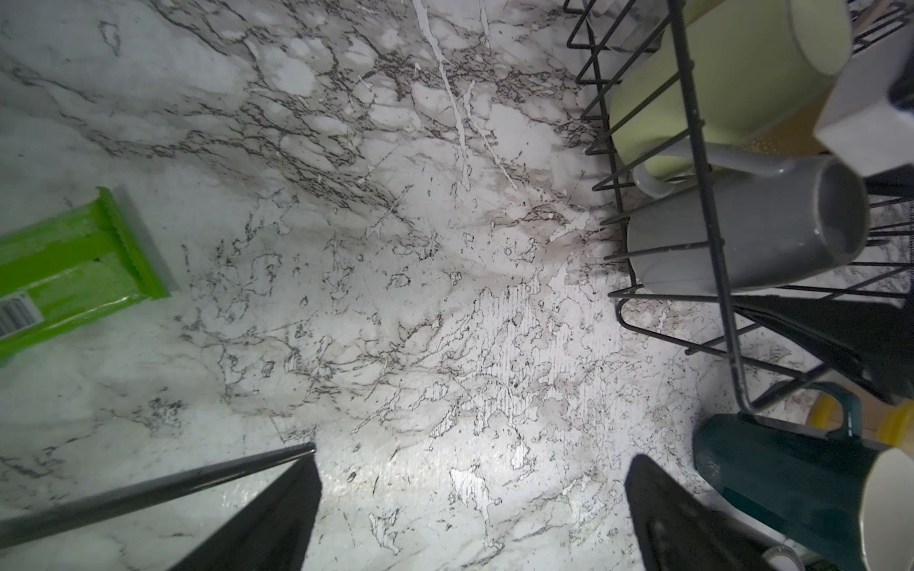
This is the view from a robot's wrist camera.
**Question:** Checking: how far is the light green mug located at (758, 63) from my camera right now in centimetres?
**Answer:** Approximately 16.6 centimetres

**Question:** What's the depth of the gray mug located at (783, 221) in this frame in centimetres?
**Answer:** Approximately 16.6 centimetres

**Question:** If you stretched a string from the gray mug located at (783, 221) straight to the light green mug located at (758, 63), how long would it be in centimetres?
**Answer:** Approximately 7.8 centimetres

